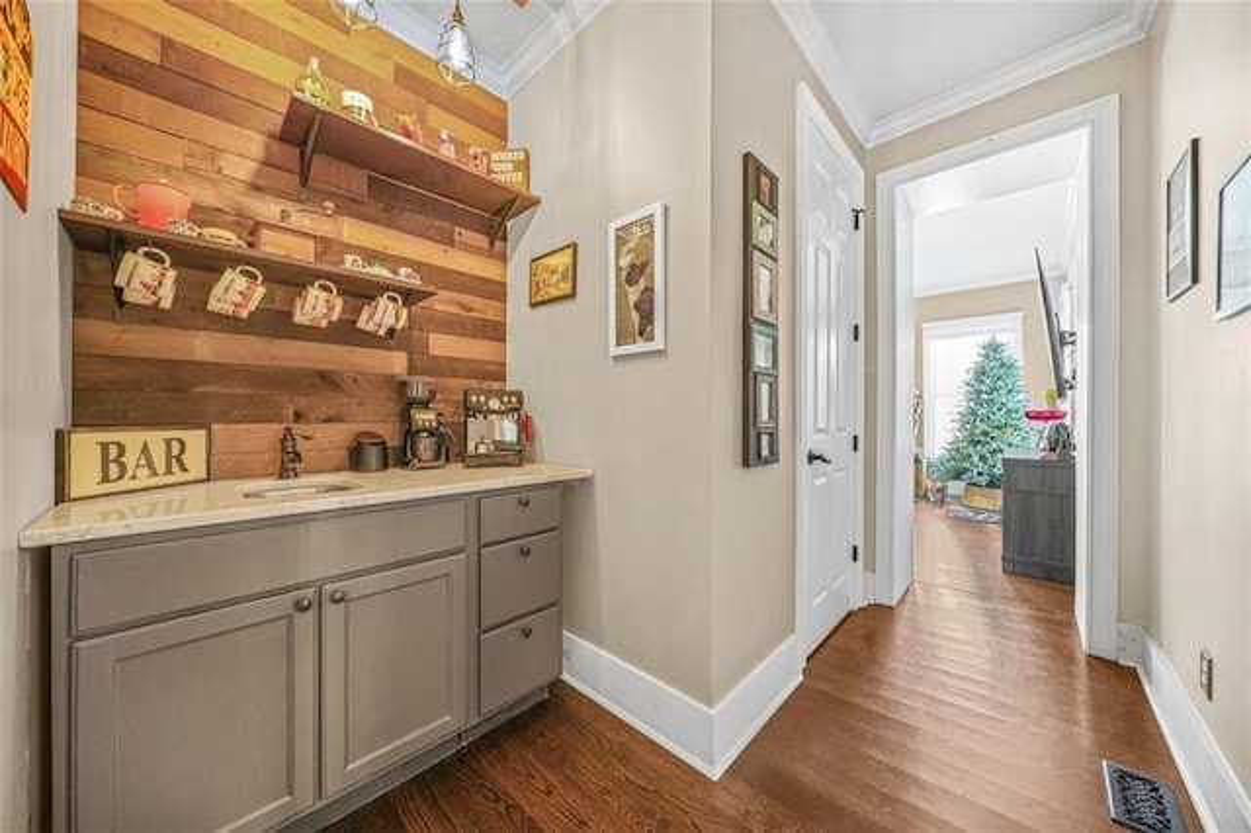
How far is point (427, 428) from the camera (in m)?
1.959
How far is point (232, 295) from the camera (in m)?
1.525
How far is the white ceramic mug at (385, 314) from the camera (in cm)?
186.5
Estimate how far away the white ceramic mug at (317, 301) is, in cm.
168.7
